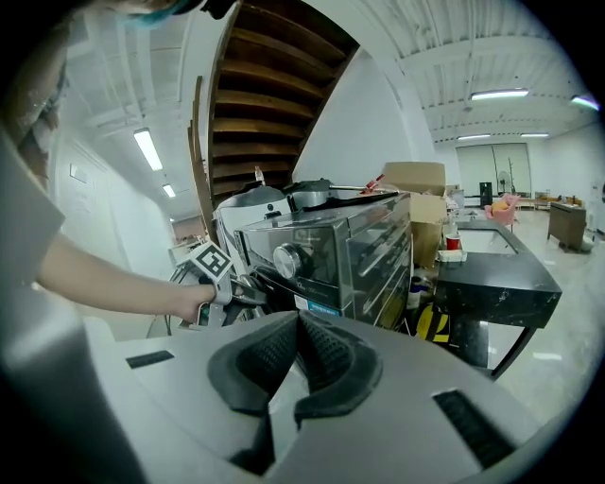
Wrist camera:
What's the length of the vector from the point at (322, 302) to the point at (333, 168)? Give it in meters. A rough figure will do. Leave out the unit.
1.8
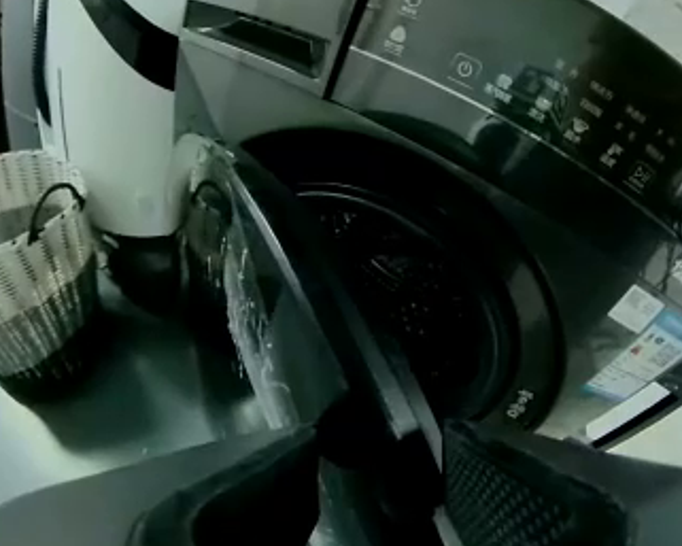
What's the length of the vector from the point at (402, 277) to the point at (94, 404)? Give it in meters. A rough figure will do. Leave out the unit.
0.8
